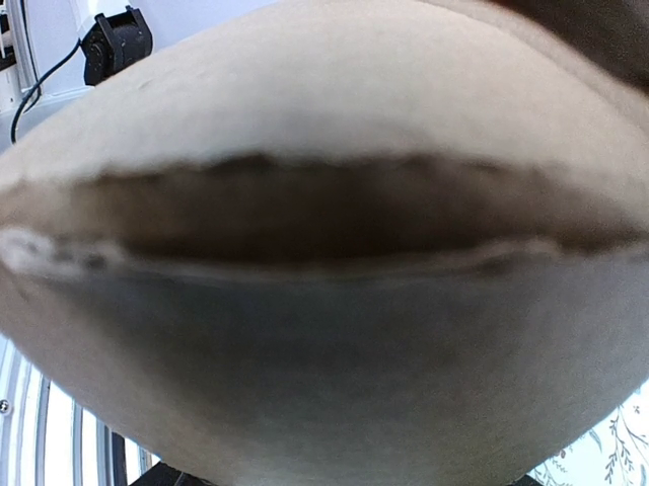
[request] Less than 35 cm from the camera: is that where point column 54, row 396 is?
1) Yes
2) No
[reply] 1
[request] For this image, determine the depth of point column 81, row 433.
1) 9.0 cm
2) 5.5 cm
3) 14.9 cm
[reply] 3
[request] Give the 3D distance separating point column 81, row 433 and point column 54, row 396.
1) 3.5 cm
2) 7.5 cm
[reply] 1
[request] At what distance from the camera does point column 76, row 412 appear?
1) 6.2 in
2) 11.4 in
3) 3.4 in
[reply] 1
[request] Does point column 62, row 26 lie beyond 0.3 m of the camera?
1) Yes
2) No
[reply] 1
